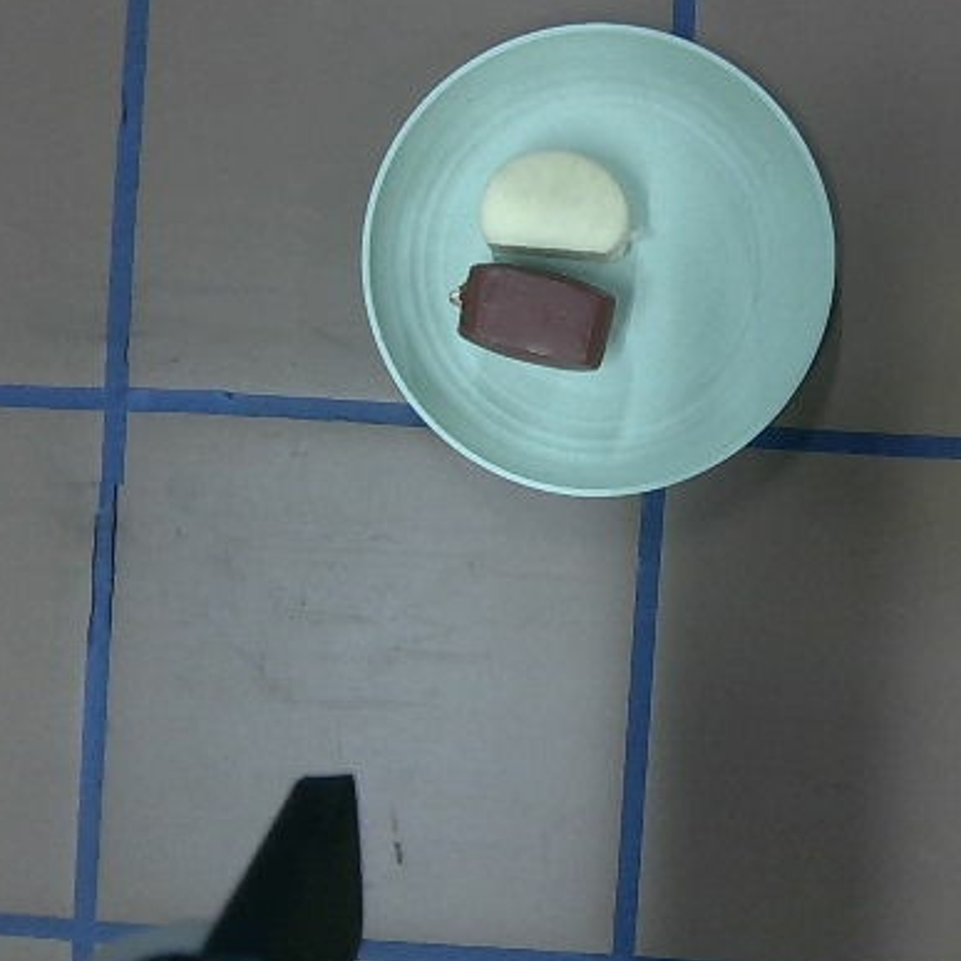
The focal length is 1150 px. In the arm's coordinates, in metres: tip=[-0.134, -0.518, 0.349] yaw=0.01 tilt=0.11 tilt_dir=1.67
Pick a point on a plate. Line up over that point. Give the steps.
Plate: at (731, 284)
Where the gripper would land: (649, 519)
Gap right in the image ≈ 0.037 m
Gap up in the image ≈ 0.105 m
Image right, in the arm's axes = (cos(yaw), sin(yaw)) = (cos(0.01), sin(0.01)) = (1.000, 0.010)
Image up, in the arm's axes = (-sin(yaw), cos(yaw)) = (-0.010, 1.000)
Move = gap right × image right + gap up × image up = 0.037 × (1.000, 0.010) + 0.105 × (-0.010, 1.000) = (0.036, 0.105) m
Target = tip + move = (-0.134, -0.518) + (0.036, 0.105) = (-0.098, -0.413) m
Distance to move = √(0.036² + 0.105²) = 0.111 m
Lined up already (within 0.02 m)? 0.111 ≥ 0.02, so no
